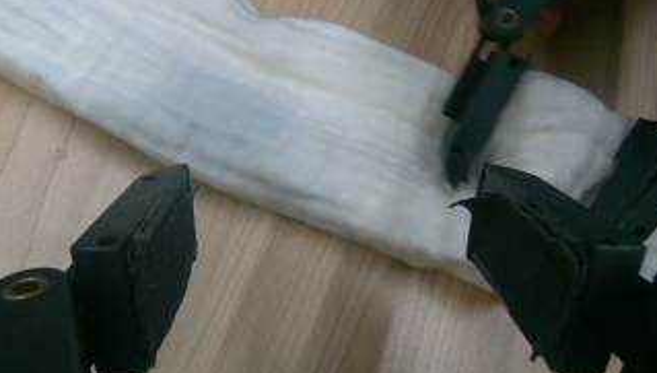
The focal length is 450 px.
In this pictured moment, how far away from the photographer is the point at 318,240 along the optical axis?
0.138 meters

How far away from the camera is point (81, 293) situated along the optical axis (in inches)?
2.61

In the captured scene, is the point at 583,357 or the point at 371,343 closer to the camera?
the point at 583,357

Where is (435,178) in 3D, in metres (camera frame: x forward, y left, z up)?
(0.139, -0.032, 0.002)

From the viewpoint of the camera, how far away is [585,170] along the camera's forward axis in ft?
0.417

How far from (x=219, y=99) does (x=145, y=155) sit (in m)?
0.030

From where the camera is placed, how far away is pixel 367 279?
0.135 metres

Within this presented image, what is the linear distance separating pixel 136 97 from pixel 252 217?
0.171 feet

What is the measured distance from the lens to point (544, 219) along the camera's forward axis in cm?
7.8

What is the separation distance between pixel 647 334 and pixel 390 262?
0.255ft

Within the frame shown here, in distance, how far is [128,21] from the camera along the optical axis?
0.489 ft

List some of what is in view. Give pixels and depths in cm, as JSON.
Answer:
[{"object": "towel", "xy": [256, 99], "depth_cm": 14.4}]

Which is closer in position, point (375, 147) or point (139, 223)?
point (139, 223)

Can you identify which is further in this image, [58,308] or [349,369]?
[349,369]

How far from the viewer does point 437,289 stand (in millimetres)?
137

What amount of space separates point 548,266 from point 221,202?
9.5 centimetres

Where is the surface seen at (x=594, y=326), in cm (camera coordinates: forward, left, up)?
(7.0, -4.0, -2.1)

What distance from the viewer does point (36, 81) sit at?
0.138 meters
